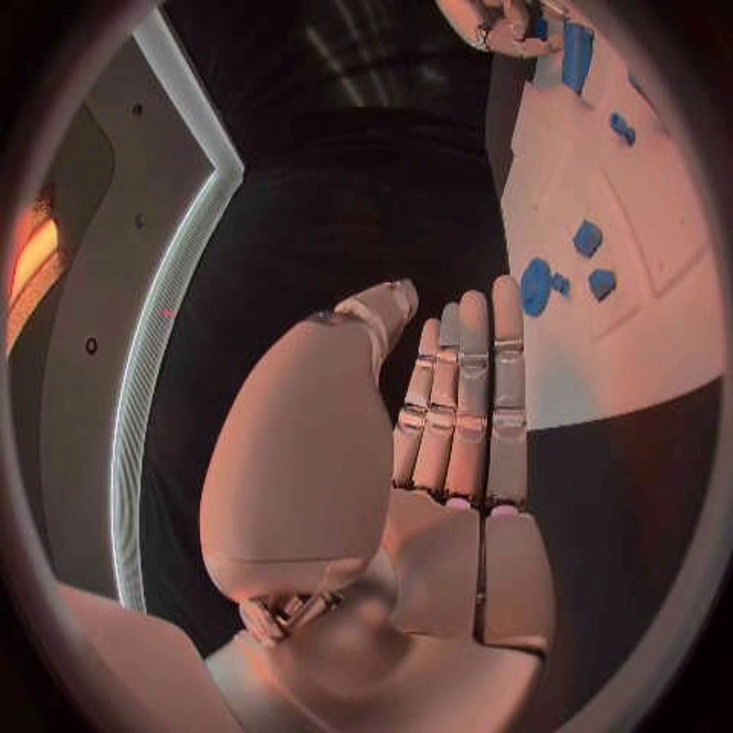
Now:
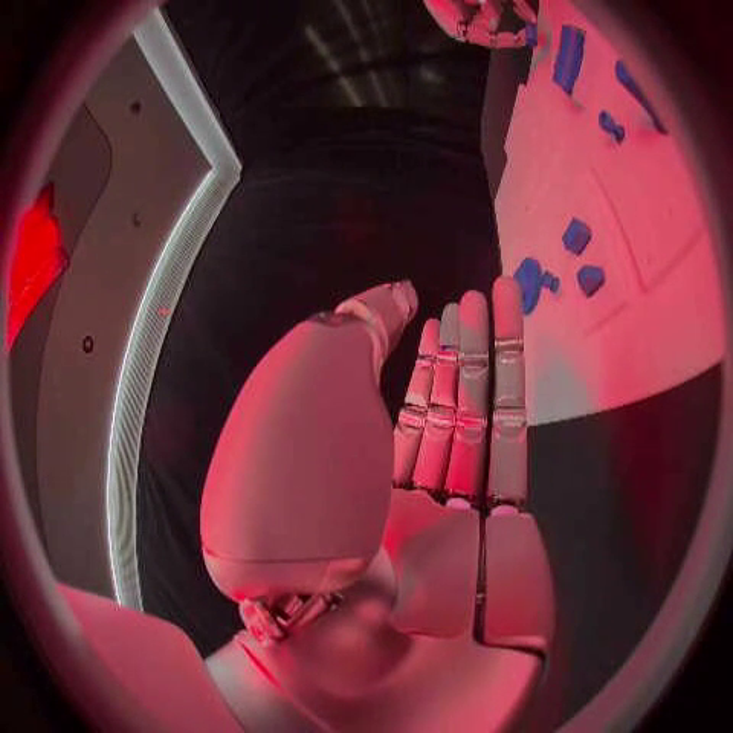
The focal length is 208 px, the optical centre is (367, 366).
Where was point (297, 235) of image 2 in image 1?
[300, 236]
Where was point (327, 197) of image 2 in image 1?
[330, 198]
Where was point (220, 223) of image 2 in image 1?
[223, 224]
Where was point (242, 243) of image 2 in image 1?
[244, 244]
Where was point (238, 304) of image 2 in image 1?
[241, 306]
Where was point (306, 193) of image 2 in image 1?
[308, 193]
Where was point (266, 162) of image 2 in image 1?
[268, 163]
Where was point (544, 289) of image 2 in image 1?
[553, 291]
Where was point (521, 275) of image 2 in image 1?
[530, 277]
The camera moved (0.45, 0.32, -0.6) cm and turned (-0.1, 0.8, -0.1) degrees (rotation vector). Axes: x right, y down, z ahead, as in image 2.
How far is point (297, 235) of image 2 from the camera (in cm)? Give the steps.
Same point in image 1: (300, 236)
Lens distortion: too large to triangulate
Estimated depth ≈ 93.9 cm
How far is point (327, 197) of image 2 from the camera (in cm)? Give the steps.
Same point in image 1: (330, 198)
Lens distortion: too large to triangulate
Estimated depth ≈ 97.4 cm
